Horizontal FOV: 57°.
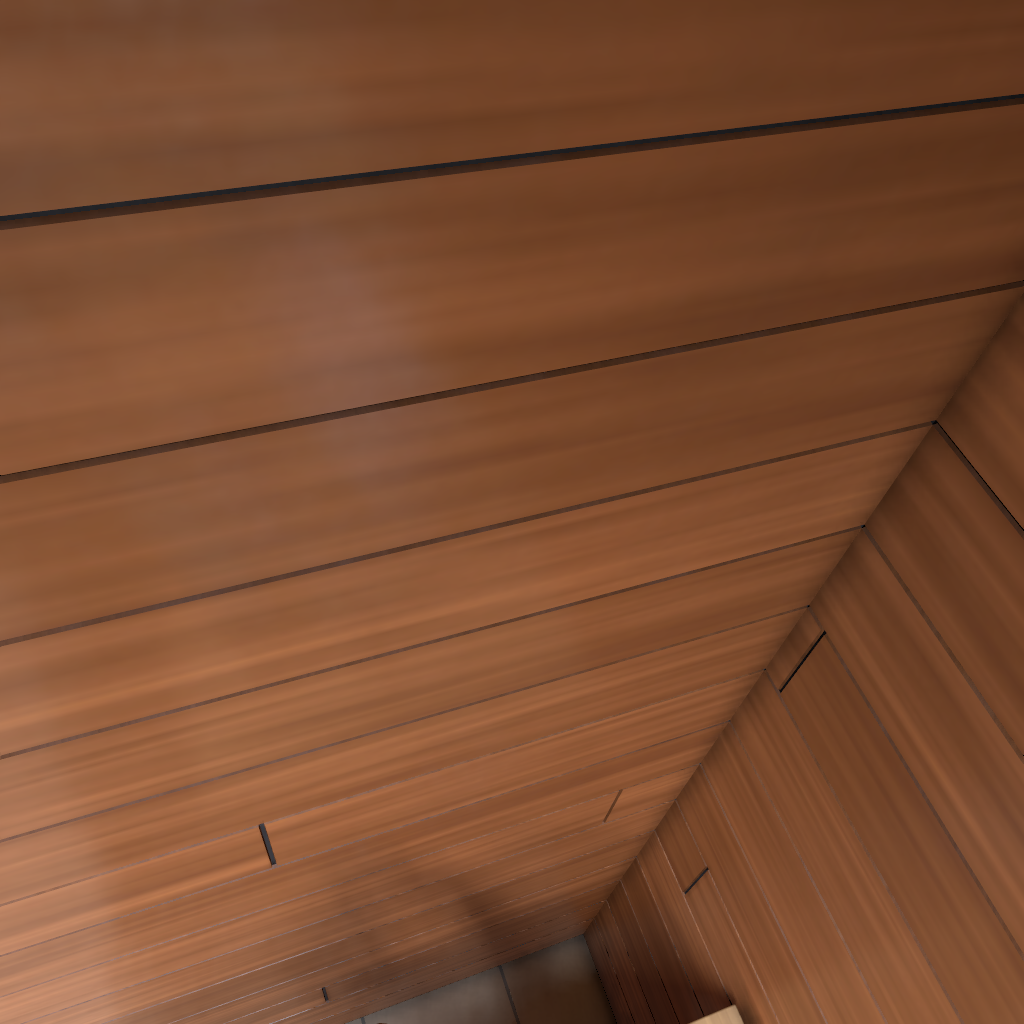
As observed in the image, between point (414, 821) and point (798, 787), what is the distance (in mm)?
433

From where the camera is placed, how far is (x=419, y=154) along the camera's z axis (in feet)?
1.291

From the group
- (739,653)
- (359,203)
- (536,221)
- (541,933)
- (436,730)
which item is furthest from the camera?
(541,933)

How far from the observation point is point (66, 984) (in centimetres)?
110.0

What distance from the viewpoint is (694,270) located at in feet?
1.668

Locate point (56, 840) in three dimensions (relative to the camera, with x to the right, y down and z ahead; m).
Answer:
(-0.377, 0.272, 0.789)

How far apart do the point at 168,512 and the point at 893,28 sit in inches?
16.82

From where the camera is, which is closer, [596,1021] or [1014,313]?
[1014,313]

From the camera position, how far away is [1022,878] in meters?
0.764

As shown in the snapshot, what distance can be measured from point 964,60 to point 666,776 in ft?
3.342

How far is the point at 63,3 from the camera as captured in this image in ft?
0.998

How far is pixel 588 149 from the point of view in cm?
43.1

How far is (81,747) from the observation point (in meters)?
0.682

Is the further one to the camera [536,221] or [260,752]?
[260,752]

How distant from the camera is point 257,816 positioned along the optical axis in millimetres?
900

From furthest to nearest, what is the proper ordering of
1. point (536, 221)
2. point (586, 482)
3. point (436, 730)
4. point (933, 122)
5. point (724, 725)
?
point (724, 725) → point (436, 730) → point (586, 482) → point (933, 122) → point (536, 221)

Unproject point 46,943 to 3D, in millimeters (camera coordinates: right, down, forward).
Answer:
(-475, 440, 971)

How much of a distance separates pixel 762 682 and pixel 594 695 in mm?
245

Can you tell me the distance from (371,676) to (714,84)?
50.3 cm

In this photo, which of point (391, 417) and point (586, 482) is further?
point (586, 482)

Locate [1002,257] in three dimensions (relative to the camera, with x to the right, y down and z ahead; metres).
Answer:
(0.309, -0.160, 0.599)

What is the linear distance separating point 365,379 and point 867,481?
1.566 ft

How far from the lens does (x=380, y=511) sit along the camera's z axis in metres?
0.582
